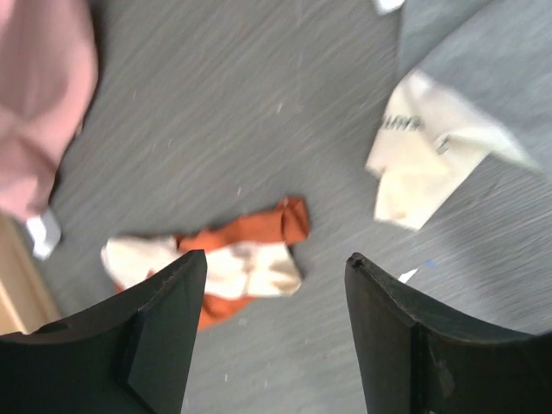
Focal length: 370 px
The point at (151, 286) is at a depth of 10.2 cm.
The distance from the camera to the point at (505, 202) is 26.6 cm.
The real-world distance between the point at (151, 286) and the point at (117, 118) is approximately 34.7 cm.
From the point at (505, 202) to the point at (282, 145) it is 18.0 cm.
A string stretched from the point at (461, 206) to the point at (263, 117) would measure 17.8 cm.
